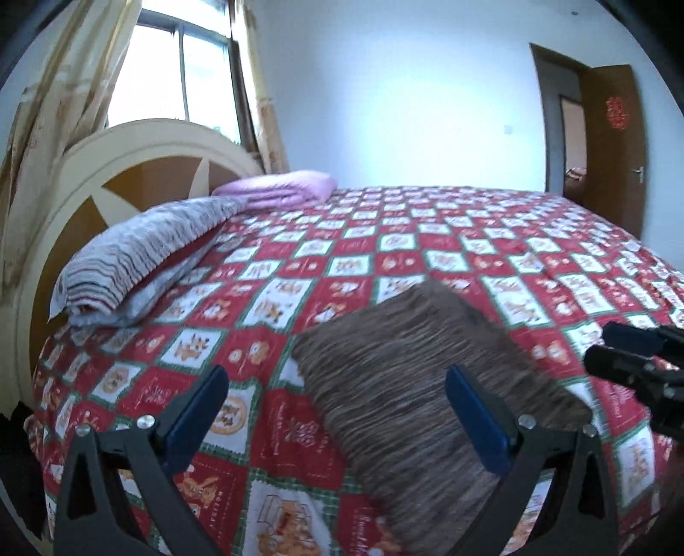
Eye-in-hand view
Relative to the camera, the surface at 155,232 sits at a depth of 45 cm.
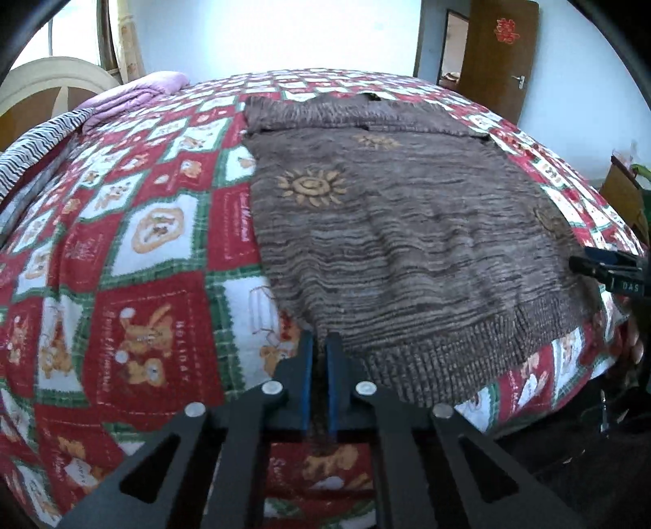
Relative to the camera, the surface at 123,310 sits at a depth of 13 cm.
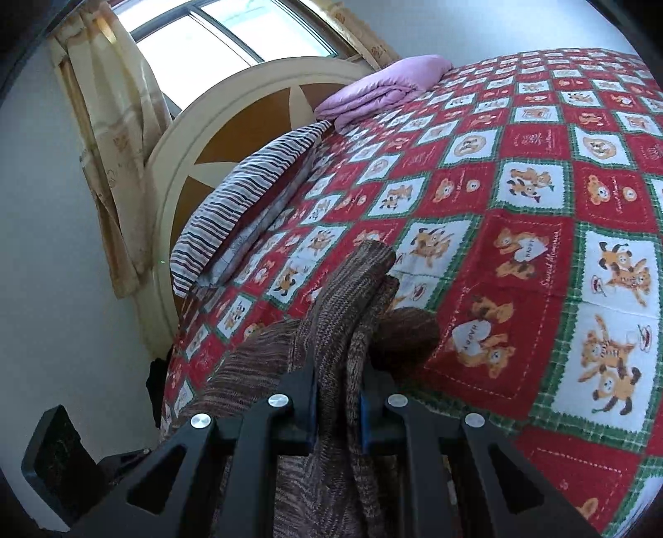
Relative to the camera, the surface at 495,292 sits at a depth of 15 cm.
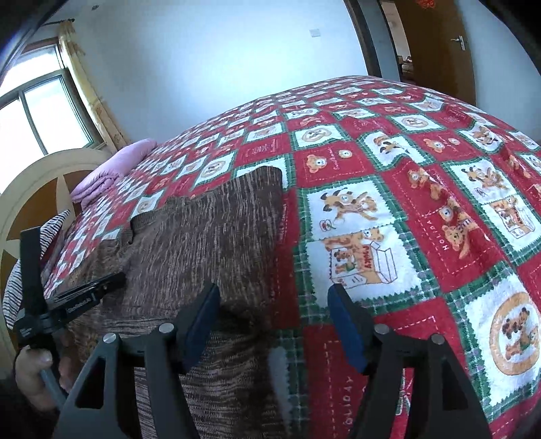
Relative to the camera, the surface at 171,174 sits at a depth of 47 cm.
